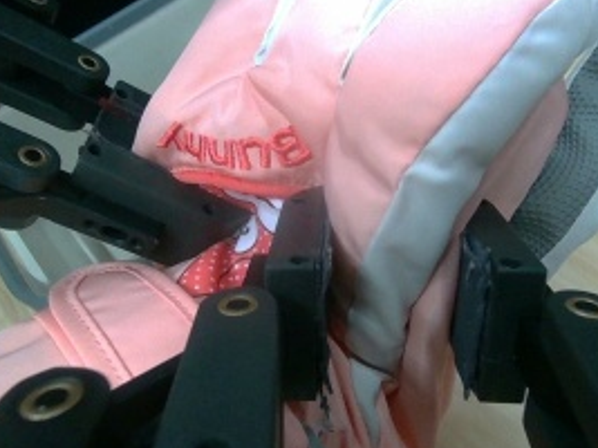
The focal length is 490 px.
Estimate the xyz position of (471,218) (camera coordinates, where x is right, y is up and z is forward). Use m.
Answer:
(0.031, 0.001, 0.084)

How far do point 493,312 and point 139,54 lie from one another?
365mm

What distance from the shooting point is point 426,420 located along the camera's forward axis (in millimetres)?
97

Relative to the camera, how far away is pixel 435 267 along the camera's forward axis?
0.275ft

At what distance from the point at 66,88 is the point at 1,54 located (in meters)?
0.01

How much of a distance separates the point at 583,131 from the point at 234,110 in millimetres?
80

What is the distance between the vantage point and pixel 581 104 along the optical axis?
112 mm

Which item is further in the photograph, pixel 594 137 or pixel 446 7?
pixel 594 137

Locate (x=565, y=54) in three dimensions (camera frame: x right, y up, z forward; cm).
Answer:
(3.9, 2.5, 6.8)

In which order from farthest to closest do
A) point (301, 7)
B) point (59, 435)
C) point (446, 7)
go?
point (301, 7), point (446, 7), point (59, 435)

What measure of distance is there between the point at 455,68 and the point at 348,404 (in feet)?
0.19

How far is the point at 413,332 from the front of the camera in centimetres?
8.7

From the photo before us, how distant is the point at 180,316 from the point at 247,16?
63 millimetres

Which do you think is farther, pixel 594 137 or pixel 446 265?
pixel 594 137

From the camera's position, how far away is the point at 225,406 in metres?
0.05

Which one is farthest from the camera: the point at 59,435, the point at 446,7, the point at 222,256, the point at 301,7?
the point at 222,256

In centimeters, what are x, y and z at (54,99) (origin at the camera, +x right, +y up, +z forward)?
(-6.2, 3.2, 12.8)

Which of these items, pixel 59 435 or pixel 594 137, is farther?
pixel 594 137

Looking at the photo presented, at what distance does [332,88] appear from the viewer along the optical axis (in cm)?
8.8

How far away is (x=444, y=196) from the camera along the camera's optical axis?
7.7cm

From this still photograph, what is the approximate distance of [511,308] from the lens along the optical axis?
0.07 meters

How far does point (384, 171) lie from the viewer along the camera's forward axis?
0.08 metres
